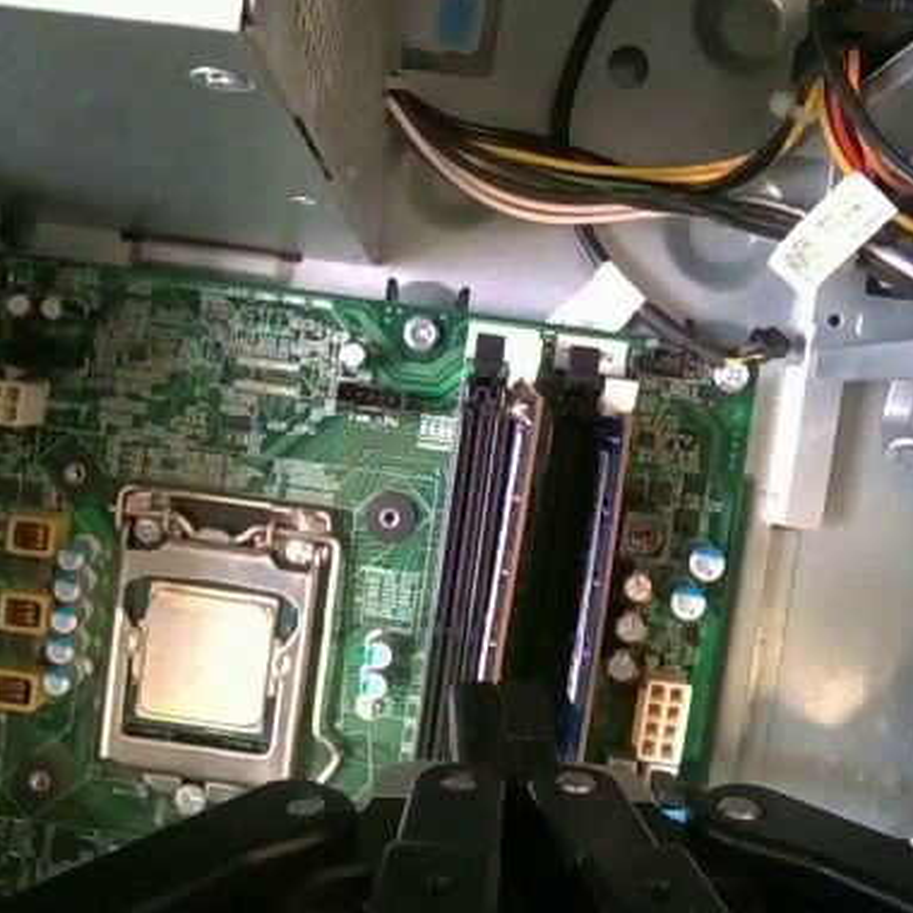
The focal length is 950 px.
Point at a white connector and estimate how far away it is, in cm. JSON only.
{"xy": [6, 402], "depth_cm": 21.4}
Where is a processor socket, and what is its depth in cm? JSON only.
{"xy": [224, 594], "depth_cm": 22.0}
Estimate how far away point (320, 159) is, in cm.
12.7
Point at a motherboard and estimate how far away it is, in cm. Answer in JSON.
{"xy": [70, 553], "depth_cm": 21.7}
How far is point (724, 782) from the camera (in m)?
0.240
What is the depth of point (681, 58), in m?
0.227
